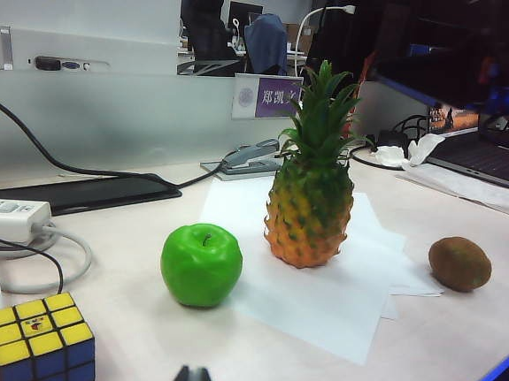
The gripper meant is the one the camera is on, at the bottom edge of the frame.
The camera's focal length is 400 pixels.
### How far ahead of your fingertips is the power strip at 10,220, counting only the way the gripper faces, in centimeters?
30.2 centimeters

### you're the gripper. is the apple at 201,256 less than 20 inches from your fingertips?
yes

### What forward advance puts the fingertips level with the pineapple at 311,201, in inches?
12.5 inches

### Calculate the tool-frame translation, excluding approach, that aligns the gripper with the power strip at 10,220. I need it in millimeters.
left 229 millimeters, down 134 millimeters

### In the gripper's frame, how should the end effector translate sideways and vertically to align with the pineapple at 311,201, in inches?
right 3.5 inches, down 4.6 inches

